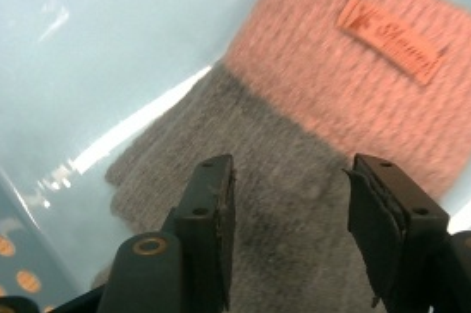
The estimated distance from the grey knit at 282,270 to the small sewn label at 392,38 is 9.6 centimetres.
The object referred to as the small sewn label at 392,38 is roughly 4.1 centimetres long.
